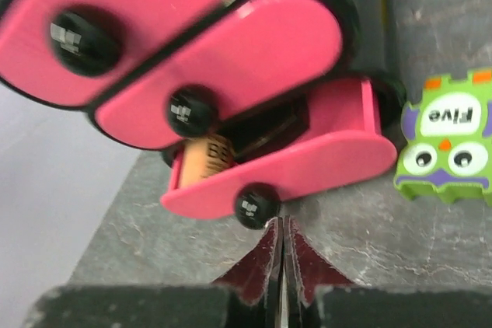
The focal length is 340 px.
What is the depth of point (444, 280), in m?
0.164
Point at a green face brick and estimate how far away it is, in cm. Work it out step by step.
Pixel: (459, 127)
Edges: (450, 202), (464, 80)
Size in pixels = sqrt((464 - 450)^2 + (202 - 80)^2) = 123 px
True size ≈ 6.5 cm
Depth = focal length * true size / size in pixels = 340 * 6.5 / 123 = 18.0 cm
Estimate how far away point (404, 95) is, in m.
0.191
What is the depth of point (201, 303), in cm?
3.3
